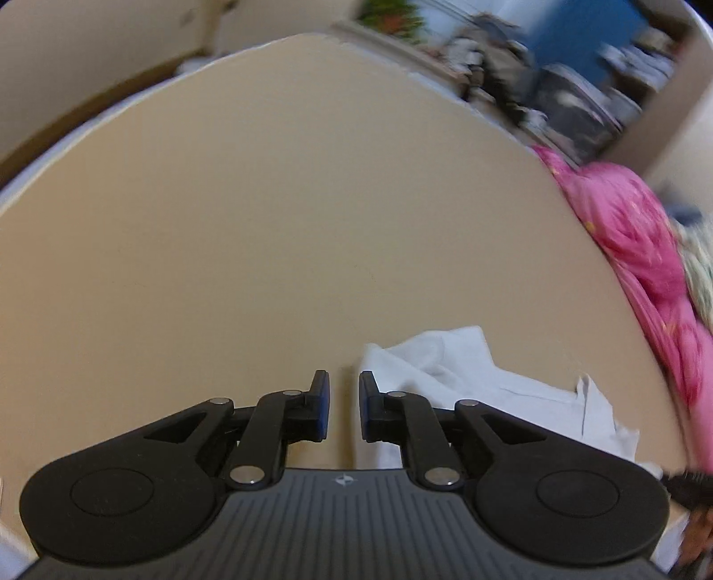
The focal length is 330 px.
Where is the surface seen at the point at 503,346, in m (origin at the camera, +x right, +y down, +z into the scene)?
(0.218, 0.061, 0.435)

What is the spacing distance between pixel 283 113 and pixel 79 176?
0.392 meters

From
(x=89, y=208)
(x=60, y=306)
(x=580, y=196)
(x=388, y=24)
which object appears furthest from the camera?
(x=388, y=24)

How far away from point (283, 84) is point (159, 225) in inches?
21.19

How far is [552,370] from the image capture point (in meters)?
0.461

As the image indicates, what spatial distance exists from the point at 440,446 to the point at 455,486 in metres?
0.017

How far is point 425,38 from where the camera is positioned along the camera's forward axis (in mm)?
1729

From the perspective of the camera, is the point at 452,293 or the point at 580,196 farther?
the point at 580,196

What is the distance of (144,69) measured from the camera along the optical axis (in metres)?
1.174

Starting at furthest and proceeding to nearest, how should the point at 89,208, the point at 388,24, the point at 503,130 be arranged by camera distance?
the point at 388,24 → the point at 503,130 → the point at 89,208

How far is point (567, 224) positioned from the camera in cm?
93.9

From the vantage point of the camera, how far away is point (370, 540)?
0.153 ft

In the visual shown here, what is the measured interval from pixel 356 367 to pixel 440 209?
37.5cm

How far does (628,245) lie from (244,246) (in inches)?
49.96

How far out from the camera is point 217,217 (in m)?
0.351

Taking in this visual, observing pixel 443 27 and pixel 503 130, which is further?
pixel 443 27

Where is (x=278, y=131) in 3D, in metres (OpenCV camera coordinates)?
(-0.119, -0.290, 0.508)

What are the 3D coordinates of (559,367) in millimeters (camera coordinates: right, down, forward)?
(350, 108, 472)

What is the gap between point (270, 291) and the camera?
32.7 centimetres

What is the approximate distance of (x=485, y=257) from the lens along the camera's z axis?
0.546m

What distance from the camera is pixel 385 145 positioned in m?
0.633

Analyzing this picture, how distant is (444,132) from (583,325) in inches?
25.72

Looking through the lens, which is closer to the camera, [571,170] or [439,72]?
[571,170]
